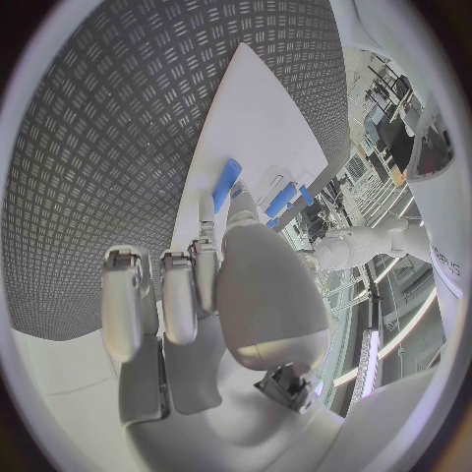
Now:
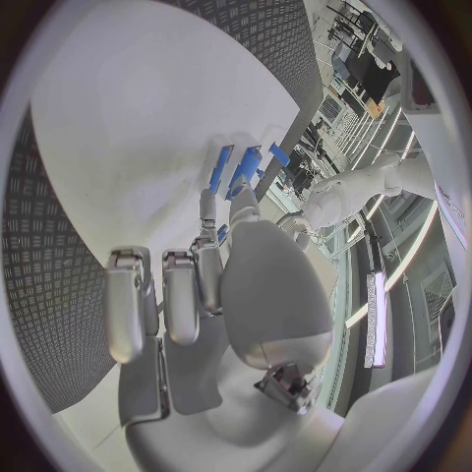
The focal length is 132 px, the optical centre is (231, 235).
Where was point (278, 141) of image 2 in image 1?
[307, 184]
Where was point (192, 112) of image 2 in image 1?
[270, 147]
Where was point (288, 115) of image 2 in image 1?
[316, 165]
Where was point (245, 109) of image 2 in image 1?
[293, 155]
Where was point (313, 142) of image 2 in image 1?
[334, 194]
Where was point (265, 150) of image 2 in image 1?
[297, 189]
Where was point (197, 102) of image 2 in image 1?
[274, 143]
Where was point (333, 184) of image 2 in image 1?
[345, 234]
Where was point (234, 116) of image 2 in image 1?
[287, 158]
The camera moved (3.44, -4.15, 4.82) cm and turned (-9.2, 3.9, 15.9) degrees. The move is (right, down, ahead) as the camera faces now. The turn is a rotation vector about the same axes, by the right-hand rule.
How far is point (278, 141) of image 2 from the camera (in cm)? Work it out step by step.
Match in image 1: (307, 184)
Lens distortion: too large to triangulate
Depth ≈ 25.6 cm
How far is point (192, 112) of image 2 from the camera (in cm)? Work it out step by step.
Match in image 1: (270, 147)
Lens distortion: too large to triangulate
Depth ≈ 6.9 cm
